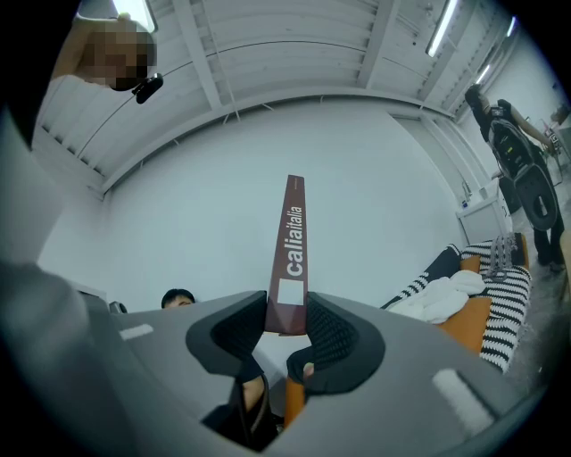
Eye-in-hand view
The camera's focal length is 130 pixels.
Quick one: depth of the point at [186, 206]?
86.8cm
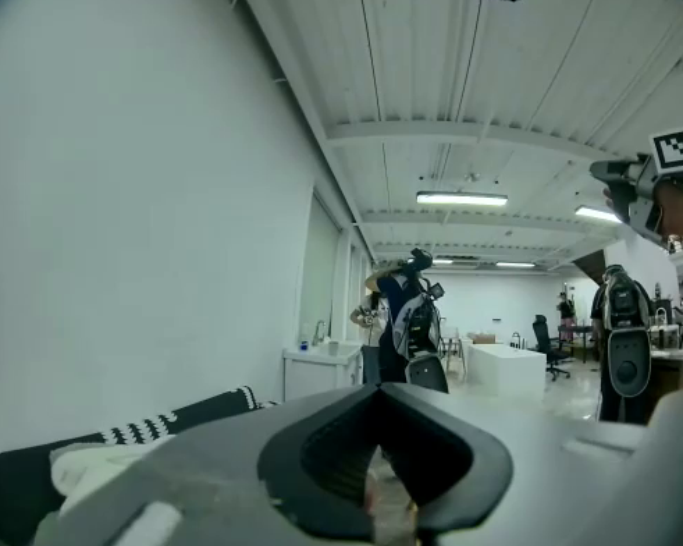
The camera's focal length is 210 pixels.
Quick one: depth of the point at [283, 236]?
154.8cm
